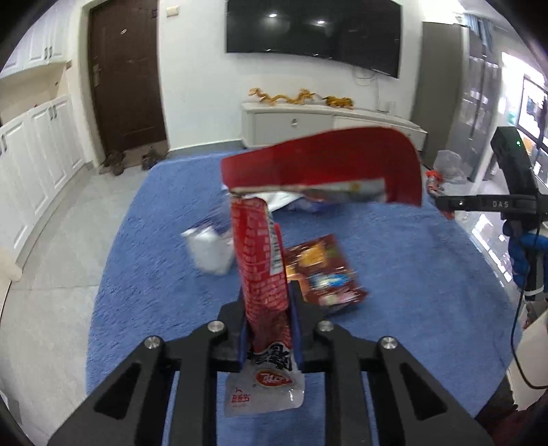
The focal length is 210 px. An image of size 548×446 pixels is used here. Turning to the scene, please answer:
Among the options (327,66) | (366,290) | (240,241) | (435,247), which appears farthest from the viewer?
(327,66)

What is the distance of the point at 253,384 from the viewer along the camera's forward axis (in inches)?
3.42

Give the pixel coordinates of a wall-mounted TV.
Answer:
[313,33]

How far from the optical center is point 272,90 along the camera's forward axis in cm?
135.9

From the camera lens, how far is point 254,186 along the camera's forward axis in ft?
0.234

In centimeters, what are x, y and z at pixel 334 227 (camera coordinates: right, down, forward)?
(8.8, -0.5, 28.6)

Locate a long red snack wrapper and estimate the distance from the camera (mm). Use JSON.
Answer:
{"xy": [263, 260], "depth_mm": 81}

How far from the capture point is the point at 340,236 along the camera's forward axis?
0.274 meters

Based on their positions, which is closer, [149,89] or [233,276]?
[233,276]

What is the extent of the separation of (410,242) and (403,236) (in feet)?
0.045

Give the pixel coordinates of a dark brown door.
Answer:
(126, 71)

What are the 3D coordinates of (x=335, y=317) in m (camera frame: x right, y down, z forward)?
(0.064, 0.085, 0.189)

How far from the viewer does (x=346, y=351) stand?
62 millimetres

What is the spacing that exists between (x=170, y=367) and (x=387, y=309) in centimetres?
21.2

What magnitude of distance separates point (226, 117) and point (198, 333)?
1682 mm

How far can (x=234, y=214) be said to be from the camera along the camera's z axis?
0.076m

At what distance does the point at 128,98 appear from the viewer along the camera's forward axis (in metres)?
1.483

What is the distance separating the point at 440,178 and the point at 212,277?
1.116 ft

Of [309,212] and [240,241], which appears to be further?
[309,212]

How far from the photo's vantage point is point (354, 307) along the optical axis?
0.197 m
